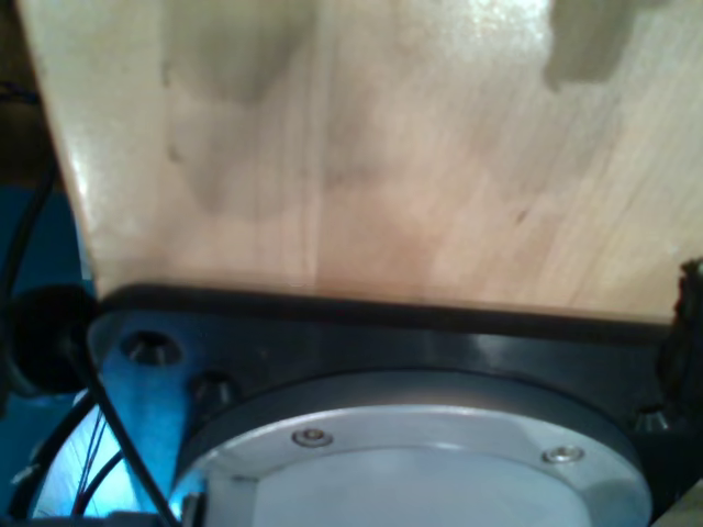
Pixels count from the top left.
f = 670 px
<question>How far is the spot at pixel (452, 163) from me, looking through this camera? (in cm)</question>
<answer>11.0</answer>
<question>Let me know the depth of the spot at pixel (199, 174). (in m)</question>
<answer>0.113</answer>
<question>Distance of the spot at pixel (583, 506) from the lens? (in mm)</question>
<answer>158</answer>
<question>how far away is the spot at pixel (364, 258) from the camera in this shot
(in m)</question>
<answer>0.126</answer>
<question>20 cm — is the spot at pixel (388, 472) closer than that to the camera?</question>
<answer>yes</answer>
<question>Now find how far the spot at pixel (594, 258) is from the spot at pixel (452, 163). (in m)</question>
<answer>0.036</answer>
